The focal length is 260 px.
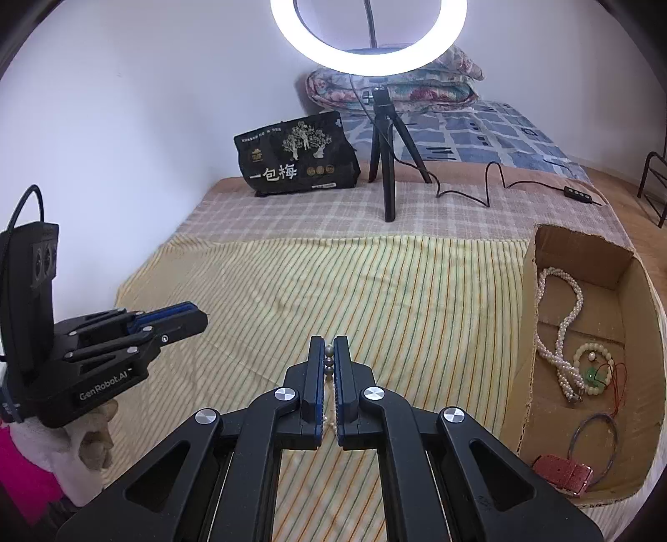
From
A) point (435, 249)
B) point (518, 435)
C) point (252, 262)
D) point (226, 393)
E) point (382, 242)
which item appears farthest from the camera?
point (252, 262)

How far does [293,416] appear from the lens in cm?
7.2

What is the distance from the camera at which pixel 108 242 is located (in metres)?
0.376

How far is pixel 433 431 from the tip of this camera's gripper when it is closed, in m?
0.074

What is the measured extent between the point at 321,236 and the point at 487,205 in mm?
262

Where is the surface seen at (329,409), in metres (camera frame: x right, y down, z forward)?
(0.002, 0.113, 0.200)

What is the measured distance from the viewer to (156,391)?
24.7cm

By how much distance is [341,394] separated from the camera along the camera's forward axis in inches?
3.13

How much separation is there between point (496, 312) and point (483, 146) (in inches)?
21.70

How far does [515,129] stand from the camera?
61.7cm

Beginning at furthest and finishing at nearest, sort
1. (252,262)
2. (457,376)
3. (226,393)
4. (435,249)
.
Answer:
(252,262), (435,249), (226,393), (457,376)

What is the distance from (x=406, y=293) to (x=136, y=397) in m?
0.368

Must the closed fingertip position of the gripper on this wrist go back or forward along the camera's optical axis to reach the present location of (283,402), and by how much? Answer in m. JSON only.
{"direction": "back", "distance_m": 0.057}

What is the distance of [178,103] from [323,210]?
1.605 feet

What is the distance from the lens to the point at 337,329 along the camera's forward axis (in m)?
0.256

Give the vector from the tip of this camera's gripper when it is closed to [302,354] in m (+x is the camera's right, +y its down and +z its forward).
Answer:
(-0.026, 0.040, 0.117)

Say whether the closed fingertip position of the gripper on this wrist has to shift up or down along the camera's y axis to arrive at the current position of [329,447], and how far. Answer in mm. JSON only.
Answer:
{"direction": "down", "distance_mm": 103}

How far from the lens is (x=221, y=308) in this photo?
31.6cm

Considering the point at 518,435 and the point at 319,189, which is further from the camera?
the point at 319,189

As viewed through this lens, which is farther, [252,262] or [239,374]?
[252,262]

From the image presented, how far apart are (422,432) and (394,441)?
1.4 cm

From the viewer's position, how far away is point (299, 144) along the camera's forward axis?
0.424 meters

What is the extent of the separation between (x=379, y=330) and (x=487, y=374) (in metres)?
0.114

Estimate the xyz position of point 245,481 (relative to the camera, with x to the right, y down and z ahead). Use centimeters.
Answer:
(-1.8, 4.5, 4.2)

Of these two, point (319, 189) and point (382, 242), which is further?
point (319, 189)

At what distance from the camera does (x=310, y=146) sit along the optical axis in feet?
1.380

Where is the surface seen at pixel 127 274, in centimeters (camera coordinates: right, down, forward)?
(-42.8, -0.5, 42.6)
